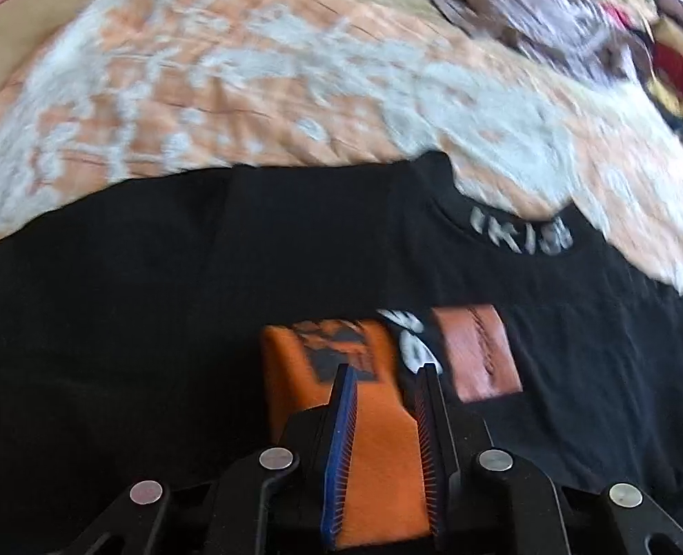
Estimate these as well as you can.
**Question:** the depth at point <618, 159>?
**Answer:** 437 millimetres.

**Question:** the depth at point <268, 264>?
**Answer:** 182 millimetres.

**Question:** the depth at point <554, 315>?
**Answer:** 226 millimetres.

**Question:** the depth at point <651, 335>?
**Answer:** 244 millimetres.

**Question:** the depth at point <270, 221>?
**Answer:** 192 millimetres.

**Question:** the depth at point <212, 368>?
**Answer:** 151 millimetres.

